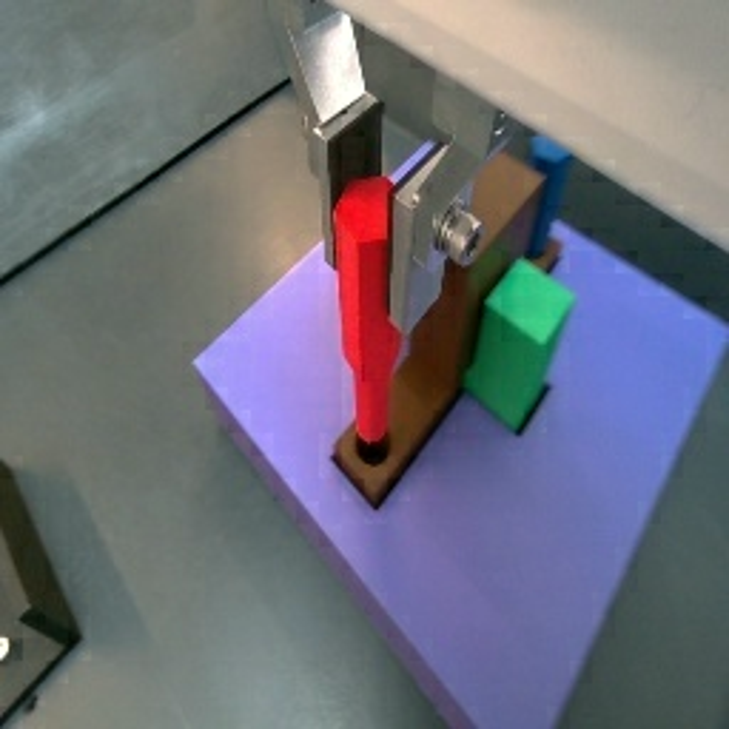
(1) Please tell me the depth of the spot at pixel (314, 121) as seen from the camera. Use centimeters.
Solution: 13.0 cm
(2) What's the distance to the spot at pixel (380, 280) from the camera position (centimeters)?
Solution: 14.1 cm
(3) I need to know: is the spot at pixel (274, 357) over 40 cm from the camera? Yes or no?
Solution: no
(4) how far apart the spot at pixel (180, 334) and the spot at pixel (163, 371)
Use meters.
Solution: 0.028 m
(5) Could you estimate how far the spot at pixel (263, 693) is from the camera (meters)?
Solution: 0.235 m
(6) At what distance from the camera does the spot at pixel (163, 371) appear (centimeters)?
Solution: 33.7 cm
